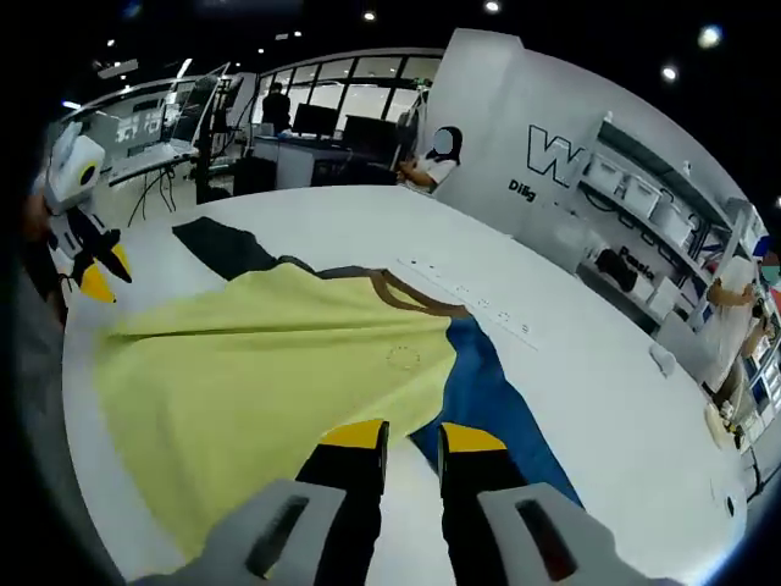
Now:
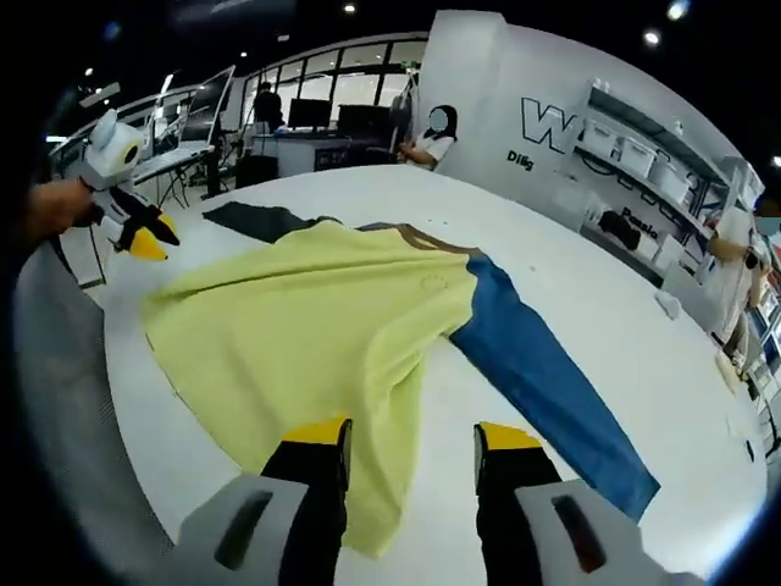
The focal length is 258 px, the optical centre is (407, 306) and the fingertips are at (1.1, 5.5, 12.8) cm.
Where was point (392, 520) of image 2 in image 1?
out of view
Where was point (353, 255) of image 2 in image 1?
[314, 313]
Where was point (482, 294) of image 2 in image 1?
[460, 374]
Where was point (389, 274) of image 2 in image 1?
[354, 340]
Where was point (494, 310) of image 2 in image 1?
[472, 394]
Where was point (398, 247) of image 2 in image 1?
[368, 304]
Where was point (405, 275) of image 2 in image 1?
[372, 343]
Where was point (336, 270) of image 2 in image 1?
[292, 331]
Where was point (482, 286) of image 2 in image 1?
[462, 362]
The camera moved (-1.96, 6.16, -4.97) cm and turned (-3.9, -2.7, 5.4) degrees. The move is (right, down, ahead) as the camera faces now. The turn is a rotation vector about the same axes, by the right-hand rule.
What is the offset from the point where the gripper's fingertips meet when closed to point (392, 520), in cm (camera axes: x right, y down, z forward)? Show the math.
Same point in image 1: out of view, so can't triangulate
Depth by eye: about 11.6 cm
Right of the camera: about -0.9 cm
Down from the camera: about 13.0 cm
From the fingertips = (right, down, depth) - fingertips = (-0.9, 13.0, 11.6) - (1.1, 5.5, 12.8) = (-2.0, 7.5, -1.2) cm
Would closing now pinch that exact spot? no
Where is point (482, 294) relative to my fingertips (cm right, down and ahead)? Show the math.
Same point in image 1: (460, 374)
Lens distortion: small
Corrected for the turn = (460, 374) rotated by (3.9, 2.7, -5.4) degrees = (477, 350)
Disparity in y = 350 - 294 = 56 px
Pixels from centre = 350 - 306 = 44 px
Depth = (focal length * move down - pixels from centre * move ahead) / disparity = (258 * 6.16 - 44 * (-4.97)) / 56 = (1589.28 - (-218.68)) / 56 = 1807.96 / 56 = 32.3 cm
Right of the camera: about 9.7 cm
Down from the camera: about -1.5 cm
From the fingertips = (right, down, depth) - fingertips = (9.7, -1.5, 32.3) - (1.1, 5.5, 12.8) = (8.6, -7.0, 19.5) cm
Would closing now pinch that exact spot? no
